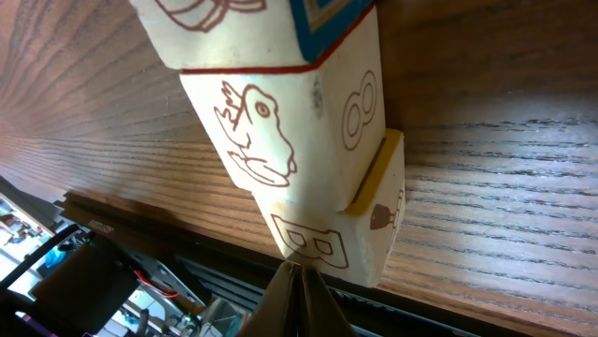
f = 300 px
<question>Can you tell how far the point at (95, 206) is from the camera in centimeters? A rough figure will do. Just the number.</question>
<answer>30</answer>
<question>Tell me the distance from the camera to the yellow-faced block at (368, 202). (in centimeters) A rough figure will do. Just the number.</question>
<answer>6</answer>
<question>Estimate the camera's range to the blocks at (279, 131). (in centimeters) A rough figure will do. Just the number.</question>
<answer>5</answer>
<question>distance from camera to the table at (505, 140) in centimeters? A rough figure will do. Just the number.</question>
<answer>7</answer>
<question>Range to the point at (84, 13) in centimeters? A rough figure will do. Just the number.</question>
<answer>11</answer>
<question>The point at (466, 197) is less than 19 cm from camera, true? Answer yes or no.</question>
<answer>Yes.</answer>
